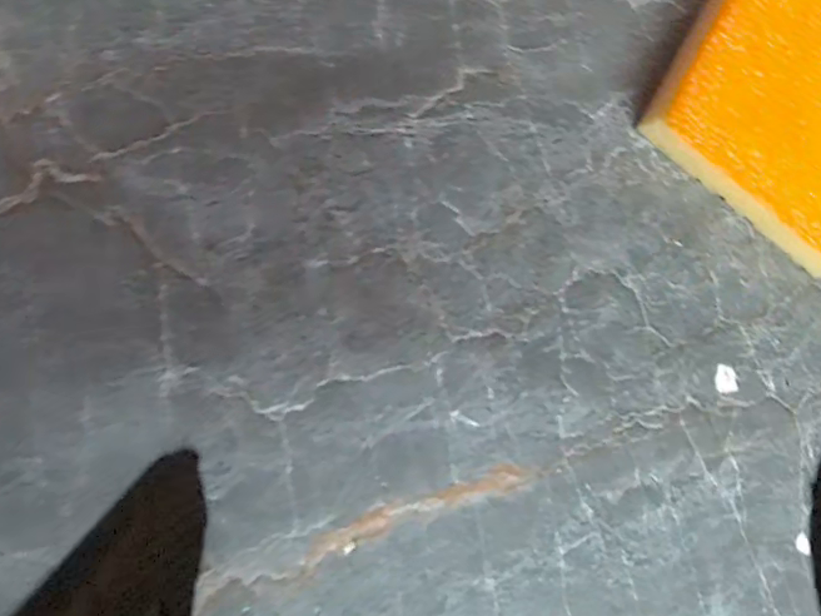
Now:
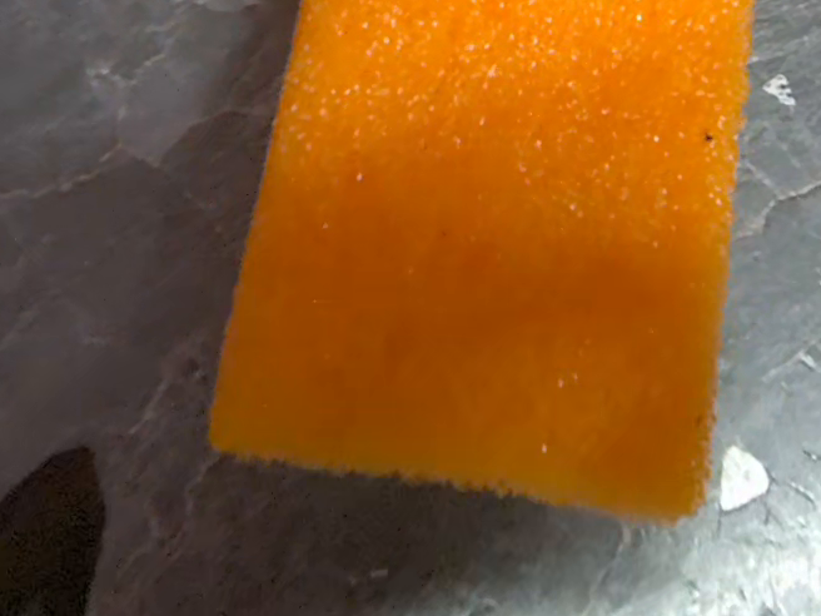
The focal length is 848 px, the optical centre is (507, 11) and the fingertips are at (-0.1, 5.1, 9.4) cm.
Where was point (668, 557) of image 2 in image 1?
[807, 318]
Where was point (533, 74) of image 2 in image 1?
out of view
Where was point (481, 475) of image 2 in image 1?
[765, 197]
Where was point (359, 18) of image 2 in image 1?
out of view
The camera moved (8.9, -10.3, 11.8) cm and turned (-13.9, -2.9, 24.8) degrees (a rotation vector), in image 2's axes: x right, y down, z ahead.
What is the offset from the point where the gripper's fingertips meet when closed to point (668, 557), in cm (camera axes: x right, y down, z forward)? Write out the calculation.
Match in image 1: (807, 318)
Lens distortion: small
With the camera's turn undone = (807, 318) rotated by (13.9, 2.9, -24.8) degrees = (900, -47)
Disparity in y = -47 - 557 = -604 px
Pixels from centre = -47 - 11 = -58 px
Depth = (focal length * move down - pixels from centre * move ahead) / disparity = (848 * (-10.3) - (-58) * 11.8) / (-604) = (-8734.4 - (-684.4)) / (-604) = -8050 / (-604) = 13.3 cm
Right of the camera ~ 2.5 cm
Down from the camera ~ 8.0 cm
From the fingertips = (right, down, depth) - fingertips = (2.5, 8.0, 13.3) - (-0.1, 5.1, 9.4) = (2.6, 2.9, 3.9) cm
Between the fingers? no
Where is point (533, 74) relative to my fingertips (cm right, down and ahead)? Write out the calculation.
Match in image 1: out of view, so can't triangulate
Depth by eye ~ 12.3 cm
Right of the camera = (x - centre x) * depth / focal length = (533 - 507) * 12.3 / 848 = 0.4 cm
Down from the camera = (y - centre y) * depth / focal length = (74 - 11) * 12.3 / 848 = 0.9 cm
From the fingertips = (right, down, depth) - fingertips = (0.4, 0.9, 12.3) - (-0.1, 5.1, 9.4) = (0.5, -4.2, 2.9) cm
Between the fingers? no
